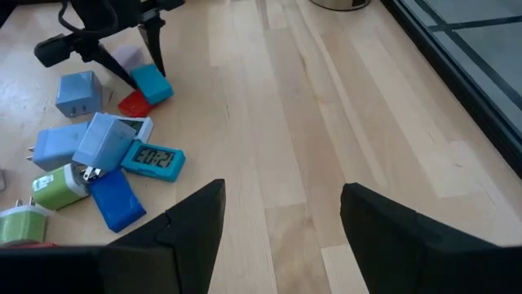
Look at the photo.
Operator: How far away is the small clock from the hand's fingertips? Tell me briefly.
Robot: Around 23.6 centimeters to the small clock.
